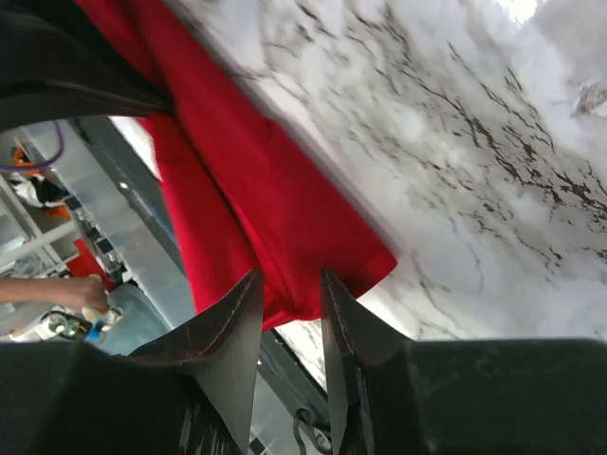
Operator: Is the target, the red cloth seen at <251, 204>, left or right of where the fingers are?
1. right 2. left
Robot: 2
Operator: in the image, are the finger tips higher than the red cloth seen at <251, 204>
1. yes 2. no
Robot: 2
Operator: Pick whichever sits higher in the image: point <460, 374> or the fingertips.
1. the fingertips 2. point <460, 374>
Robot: 1
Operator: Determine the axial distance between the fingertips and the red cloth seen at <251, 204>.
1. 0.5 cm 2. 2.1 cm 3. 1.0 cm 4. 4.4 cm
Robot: 4
